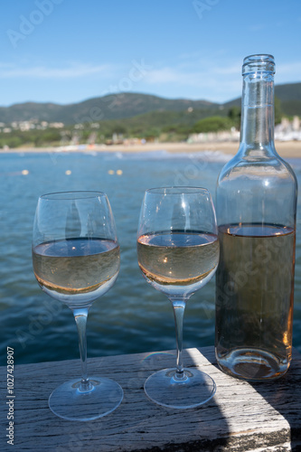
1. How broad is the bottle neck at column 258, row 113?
Looks like 0.029 metres.
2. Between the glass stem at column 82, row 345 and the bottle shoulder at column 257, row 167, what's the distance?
It's about 0.225 metres.
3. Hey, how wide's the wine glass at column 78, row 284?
It's about 0.064 metres across.
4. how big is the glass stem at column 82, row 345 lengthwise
I'd say 0.072 metres.
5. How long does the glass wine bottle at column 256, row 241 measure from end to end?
Roughly 0.302 metres at its longest.
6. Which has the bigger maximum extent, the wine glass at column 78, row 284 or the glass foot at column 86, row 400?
It'd be the wine glass.
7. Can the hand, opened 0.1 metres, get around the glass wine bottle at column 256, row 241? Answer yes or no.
Yes
